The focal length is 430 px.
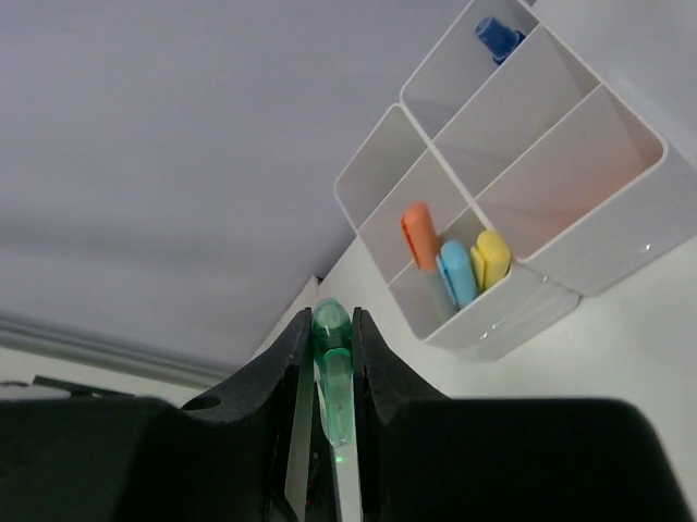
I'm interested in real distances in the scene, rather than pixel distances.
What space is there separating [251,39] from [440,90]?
0.828ft

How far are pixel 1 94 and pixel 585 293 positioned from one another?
594 millimetres

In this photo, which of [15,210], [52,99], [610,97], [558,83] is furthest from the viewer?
[15,210]

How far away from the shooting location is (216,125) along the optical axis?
1.688ft

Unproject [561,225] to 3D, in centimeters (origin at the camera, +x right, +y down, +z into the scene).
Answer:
(14.4, -2.7, 29.3)

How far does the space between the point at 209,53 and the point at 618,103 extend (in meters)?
0.405

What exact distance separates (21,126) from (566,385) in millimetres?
603

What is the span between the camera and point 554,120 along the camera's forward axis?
0.942 ft

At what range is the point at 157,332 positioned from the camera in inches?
29.10

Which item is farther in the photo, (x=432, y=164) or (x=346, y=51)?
(x=346, y=51)

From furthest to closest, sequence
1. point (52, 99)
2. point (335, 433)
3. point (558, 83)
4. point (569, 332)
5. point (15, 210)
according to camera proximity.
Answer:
point (15, 210)
point (52, 99)
point (569, 332)
point (558, 83)
point (335, 433)

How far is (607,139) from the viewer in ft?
0.803

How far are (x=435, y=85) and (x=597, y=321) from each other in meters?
0.196

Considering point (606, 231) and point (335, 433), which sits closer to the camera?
point (335, 433)

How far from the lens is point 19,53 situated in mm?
437

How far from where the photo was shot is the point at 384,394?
7.8 cm

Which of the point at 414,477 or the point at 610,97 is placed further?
the point at 610,97

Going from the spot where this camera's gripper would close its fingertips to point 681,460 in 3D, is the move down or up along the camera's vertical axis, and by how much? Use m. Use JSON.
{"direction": "down", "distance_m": 0.079}

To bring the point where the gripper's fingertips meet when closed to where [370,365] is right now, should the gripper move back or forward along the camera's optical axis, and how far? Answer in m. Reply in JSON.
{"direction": "back", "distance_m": 0.055}

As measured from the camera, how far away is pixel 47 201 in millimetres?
552

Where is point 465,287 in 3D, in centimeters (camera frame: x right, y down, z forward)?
(7.2, 1.5, 26.9)

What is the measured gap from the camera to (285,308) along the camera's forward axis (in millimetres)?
735

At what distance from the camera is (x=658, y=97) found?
0.291 metres

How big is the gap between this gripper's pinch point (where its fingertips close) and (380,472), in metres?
0.095

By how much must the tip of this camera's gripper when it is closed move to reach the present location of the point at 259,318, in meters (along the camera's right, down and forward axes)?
(-0.152, 0.074, 0.596)

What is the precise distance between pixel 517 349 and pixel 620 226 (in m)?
0.123

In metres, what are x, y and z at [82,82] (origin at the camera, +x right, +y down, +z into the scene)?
(-0.294, -0.200, 0.465)
